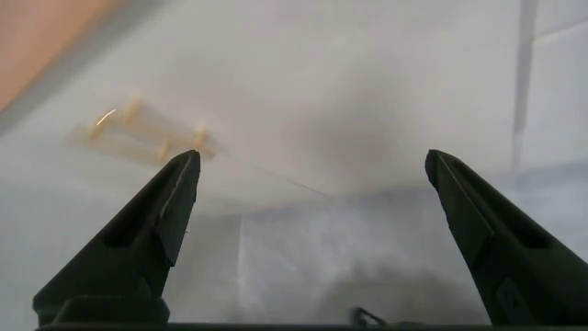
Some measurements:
**Question:** Depth estimate for the spot at pixel column 383, row 121, please.
**Answer:** 39.0 centimeters

**Question:** Need the camera-distance difference: the spot at pixel column 428, row 294 minus the spot at pixel column 296, row 26.
**Answer:** 48.1 centimeters

**Question:** What's the depth to the spot at pixel column 547, row 202?
**Answer:** 63.9 centimeters

**Question:** The spot at pixel column 293, row 147 closer than the spot at pixel column 250, row 279?
**Answer:** yes

**Question:** what depth is the spot at pixel column 149, row 62 at
**Answer:** 27.9 centimeters

**Question:** Work out how far the spot at pixel column 149, row 62 is from the spot at pixel column 296, row 26.
**Answer:** 14.3 centimeters

